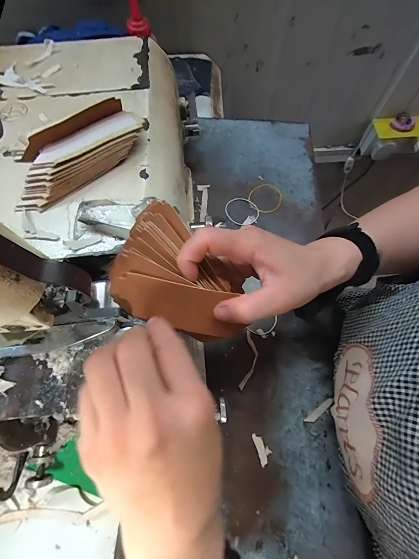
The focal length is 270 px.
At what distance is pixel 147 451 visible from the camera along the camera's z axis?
12.5 centimetres

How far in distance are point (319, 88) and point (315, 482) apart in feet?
2.661

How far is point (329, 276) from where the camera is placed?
0.224m

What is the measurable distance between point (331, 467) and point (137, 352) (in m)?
0.288

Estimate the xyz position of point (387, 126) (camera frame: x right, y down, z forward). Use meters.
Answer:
(0.447, -0.386, 0.673)

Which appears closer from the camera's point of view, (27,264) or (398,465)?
(27,264)

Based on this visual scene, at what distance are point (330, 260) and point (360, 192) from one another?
82.3cm

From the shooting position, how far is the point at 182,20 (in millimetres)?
534

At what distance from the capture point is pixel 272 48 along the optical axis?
0.577m

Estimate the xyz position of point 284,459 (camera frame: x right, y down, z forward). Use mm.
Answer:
(84, 201, 304)

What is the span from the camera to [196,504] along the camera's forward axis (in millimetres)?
140

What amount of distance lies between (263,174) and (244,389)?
1.084 feet

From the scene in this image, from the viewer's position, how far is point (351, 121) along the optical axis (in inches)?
30.38

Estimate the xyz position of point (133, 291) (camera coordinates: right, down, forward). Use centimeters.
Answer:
(-6.0, 0.9, 21.4)

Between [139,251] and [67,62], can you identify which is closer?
[139,251]

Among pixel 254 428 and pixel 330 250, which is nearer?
pixel 330 250

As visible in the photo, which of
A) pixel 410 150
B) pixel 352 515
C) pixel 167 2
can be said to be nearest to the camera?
pixel 352 515

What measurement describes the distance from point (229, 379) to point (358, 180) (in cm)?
81.0

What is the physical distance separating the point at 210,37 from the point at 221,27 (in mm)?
30

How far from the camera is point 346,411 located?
0.248 m

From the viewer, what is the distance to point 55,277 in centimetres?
13.5

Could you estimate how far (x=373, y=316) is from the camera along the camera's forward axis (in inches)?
10.42

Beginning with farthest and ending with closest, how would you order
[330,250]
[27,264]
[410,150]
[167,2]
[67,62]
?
1. [410,150]
2. [167,2]
3. [67,62]
4. [330,250]
5. [27,264]
